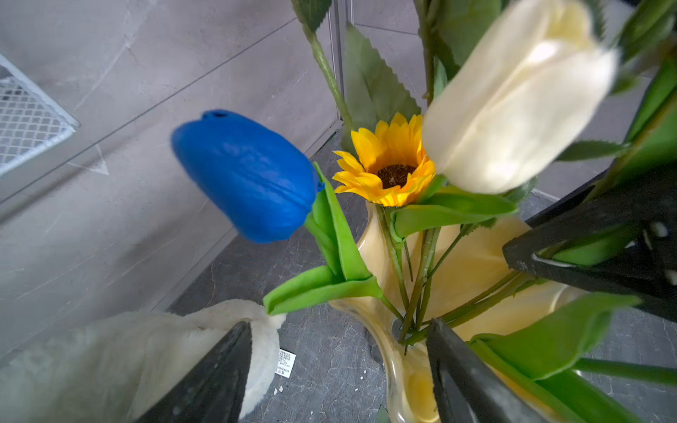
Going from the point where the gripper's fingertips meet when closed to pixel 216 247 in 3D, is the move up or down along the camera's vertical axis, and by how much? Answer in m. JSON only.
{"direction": "down", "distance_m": 0.026}

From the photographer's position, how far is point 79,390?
14.2 cm

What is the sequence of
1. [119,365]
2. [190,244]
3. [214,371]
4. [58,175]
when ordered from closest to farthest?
1. [214,371]
2. [119,365]
3. [58,175]
4. [190,244]

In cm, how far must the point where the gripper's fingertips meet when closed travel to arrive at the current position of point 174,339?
15.0

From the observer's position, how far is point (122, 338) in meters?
0.16

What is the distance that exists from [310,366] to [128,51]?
407 mm

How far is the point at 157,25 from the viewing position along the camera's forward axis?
26.3 centimetres

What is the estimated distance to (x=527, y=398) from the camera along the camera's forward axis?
4.26 inches

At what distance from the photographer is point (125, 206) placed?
0.30 meters

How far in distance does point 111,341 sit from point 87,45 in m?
0.26

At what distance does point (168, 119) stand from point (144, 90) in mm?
38

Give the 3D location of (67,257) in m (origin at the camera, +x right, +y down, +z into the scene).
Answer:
(-0.317, 0.061, 0.276)

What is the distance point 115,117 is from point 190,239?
0.20m

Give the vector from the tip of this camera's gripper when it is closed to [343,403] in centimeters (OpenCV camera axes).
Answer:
(0.6, 18.1, 19.6)

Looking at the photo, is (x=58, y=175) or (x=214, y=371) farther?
(x=58, y=175)

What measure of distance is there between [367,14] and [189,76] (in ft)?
1.08

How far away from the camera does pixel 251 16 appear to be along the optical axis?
0.34 metres

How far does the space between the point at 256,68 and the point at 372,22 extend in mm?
236

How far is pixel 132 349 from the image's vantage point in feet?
0.52

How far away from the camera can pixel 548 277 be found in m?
0.13

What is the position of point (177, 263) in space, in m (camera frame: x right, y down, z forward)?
(-0.268, 0.095, 0.394)

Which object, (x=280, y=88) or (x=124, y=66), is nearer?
(x=124, y=66)

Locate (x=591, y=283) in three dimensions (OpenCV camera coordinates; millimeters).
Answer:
(125, 37, 117)

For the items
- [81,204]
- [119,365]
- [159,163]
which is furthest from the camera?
[159,163]

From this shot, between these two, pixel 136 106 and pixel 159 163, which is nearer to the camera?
pixel 136 106

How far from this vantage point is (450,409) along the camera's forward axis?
0.08 metres

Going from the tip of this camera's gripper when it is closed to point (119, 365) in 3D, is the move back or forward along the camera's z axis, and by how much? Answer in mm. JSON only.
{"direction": "forward", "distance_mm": 57}
